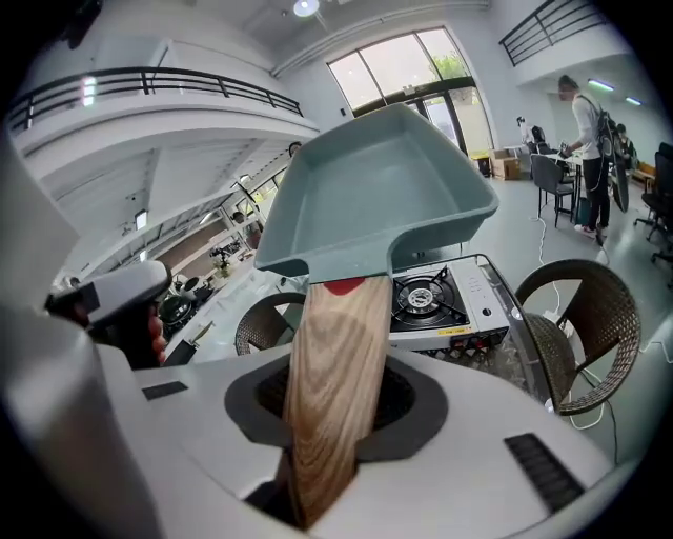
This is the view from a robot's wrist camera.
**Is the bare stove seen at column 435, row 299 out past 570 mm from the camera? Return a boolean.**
False

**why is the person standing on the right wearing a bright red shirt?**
the shirt is actually white

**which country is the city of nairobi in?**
nairobi is in kenya.

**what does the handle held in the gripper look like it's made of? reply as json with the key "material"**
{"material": "wood"}

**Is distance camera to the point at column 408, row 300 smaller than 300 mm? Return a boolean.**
False

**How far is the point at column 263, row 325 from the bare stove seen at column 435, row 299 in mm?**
934 mm

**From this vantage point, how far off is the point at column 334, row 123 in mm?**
3419 mm

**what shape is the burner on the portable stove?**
the burner is round.

